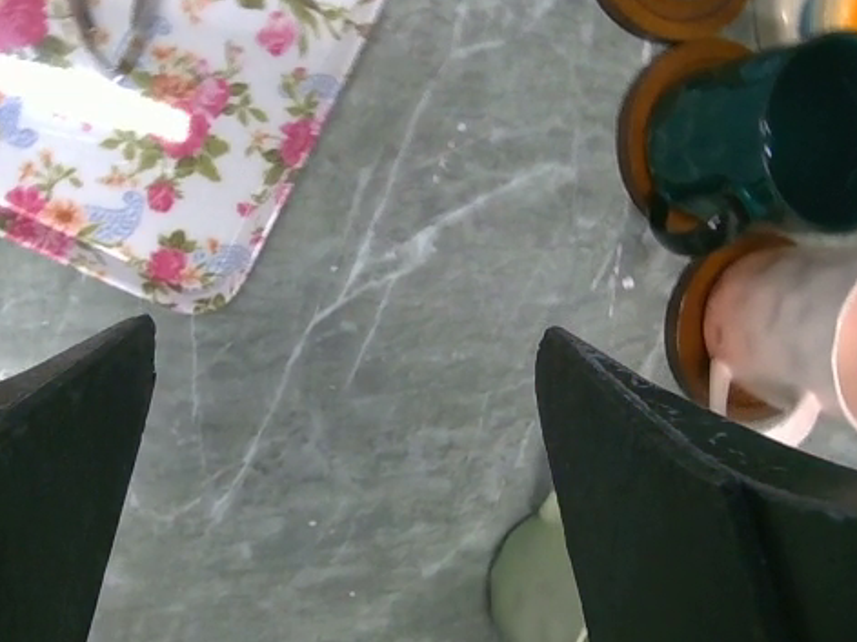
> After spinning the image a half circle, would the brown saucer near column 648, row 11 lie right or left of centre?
Left
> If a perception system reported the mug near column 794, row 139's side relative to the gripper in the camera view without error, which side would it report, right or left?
Right
